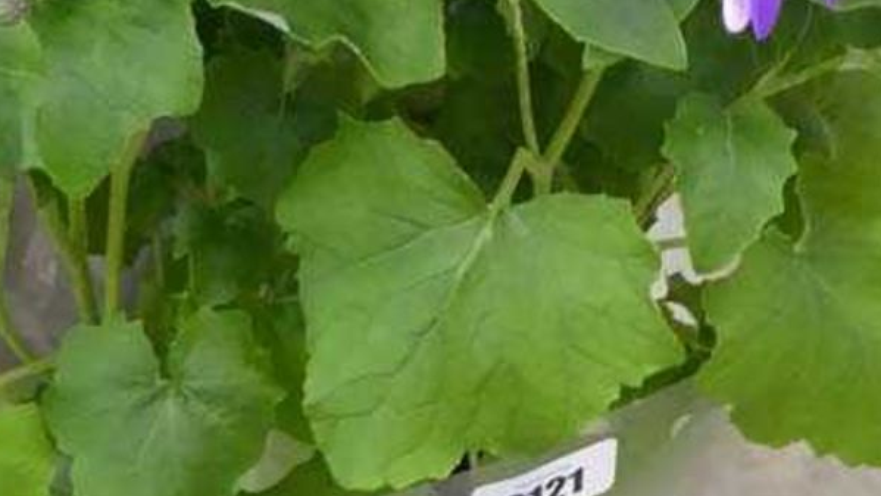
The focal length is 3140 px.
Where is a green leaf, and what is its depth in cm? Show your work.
Location: (458, 309)
Endpoints: (277, 218), (662, 371)
Span in the image = sqrt((662 - 277)^2 + (371 - 218)^2) = 414 px
True span ≈ 11.0 cm
Depth = focal length * true span / span in the image = 3140 * 11.0 / 414 = 83.4 cm
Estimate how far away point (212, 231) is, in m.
0.936
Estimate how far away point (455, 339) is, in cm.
83.4
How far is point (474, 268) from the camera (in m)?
0.841
